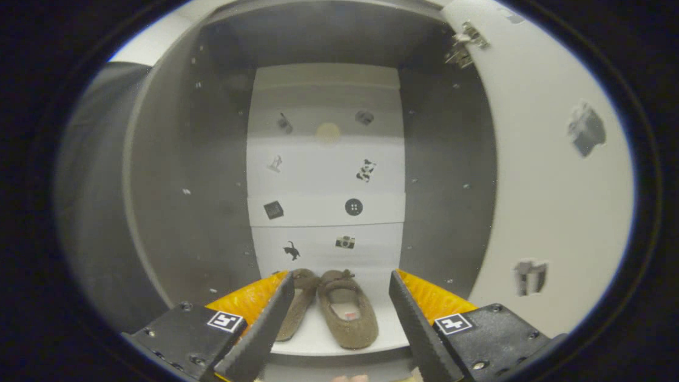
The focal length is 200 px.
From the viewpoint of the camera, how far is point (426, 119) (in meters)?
0.237

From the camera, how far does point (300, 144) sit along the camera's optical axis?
11.22 inches

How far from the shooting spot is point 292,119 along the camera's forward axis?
0.282 meters

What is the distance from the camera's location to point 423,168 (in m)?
0.256

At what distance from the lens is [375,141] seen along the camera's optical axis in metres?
0.297

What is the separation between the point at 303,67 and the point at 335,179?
0.784ft

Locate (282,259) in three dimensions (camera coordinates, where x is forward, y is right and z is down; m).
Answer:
(0.288, -0.091, 0.124)

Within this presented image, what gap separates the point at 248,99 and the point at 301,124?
105 mm

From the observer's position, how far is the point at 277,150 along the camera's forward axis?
28.2 cm

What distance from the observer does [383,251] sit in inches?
12.08

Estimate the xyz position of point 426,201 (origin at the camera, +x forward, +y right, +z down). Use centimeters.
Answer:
(24.9, 11.6, 1.5)

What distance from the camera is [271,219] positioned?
0.283 meters

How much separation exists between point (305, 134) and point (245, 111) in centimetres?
10.7

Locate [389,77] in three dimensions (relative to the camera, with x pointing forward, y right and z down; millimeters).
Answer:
(295, 89, -235)

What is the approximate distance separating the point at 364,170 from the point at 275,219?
0.518 feet

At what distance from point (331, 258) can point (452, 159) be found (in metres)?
0.239

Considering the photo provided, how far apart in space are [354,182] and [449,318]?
0.249 metres

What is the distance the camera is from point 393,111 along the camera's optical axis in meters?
0.298
